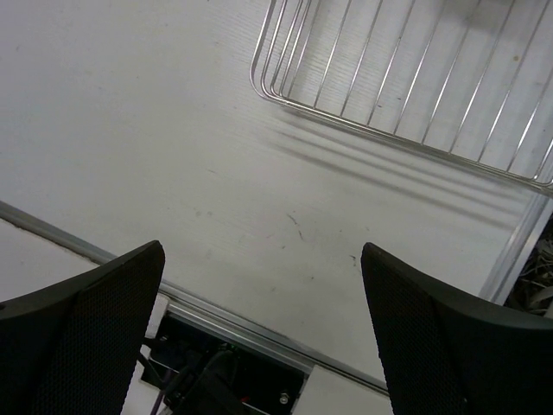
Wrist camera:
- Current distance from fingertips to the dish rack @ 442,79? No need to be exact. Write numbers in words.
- Thirteen inches.
